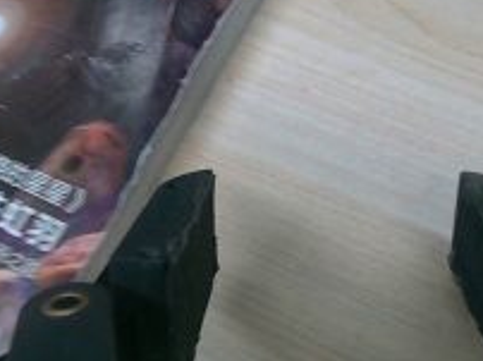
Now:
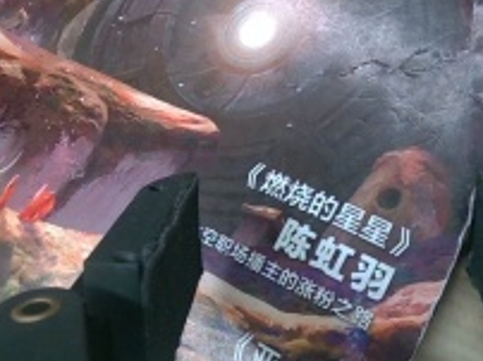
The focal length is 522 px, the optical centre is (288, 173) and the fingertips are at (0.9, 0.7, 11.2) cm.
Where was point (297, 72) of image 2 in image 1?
[18, 62]
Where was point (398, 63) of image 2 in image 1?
[101, 53]
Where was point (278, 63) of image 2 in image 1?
[2, 54]
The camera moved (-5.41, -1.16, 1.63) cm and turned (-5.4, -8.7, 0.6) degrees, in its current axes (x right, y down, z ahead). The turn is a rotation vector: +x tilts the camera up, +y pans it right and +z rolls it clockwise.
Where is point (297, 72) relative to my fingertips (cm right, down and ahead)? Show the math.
Same point in image 1: (18, 62)
Lens distortion: small
Corrected for the turn = (18, 62) rotated by (5.4, 8.7, -0.6) degrees = (106, 21)
Disparity in x = 106 - 297 = -191 px
Pixels from centre = 106 - 288 = -182 px
Depth = (focal length · move right - pixels from centre · move ahead) / disparity = (522 · (-5.41) - (-182) · 1.63) / (-191) = (-2824.02 - (-296.66)) / (-191) = -2527.36 / (-191) = 13.2 cm
Right of the camera = (x - centre x) · depth / focal length = (297 - 288) · 13.2 / 522 = 0.2 cm
Down from the camera = (y - centre y) · depth / focal length = (72 - 173) · 13.2 / 522 = -2.6 cm
Offset = (right, down, depth) - fingertips = (0.2, -2.6, 13.2) - (0.9, 0.7, 11.2) = (-0.7, -3.3, 2.0) cm
Between the fingers? no
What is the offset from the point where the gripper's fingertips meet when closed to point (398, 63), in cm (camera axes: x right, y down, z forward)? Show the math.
Same point in image 1: (101, 53)
Lens distortion: small
Corrected for the turn = (101, 53) rotated by (5.4, 8.7, -0.6) degrees = (181, 8)
Disparity in x = 181 - 398 = -217 px
Pixels from centre = 181 - 288 = -107 px
Depth = (focal length · move right - pixels from centre · move ahead) / disparity = (522 · (-5.41) - (-107) · 1.63) / (-217) = (-2824.02 - (-174.41)) / (-217) = -2649.61 / (-217) = 12.2 cm
Right of the camera = (x - centre x) · depth / focal length = (398 - 288) · 12.2 / 522 = 2.6 cm
Down from the camera = (y - centre y) · depth / focal length = (63 - 173) · 12.2 / 522 = -2.6 cm
Offset = (right, down, depth) - fingertips = (2.6, -2.6, 12.2) - (0.9, 0.7, 11.2) = (1.7, -3.3, 1.0) cm
Between the fingers? no
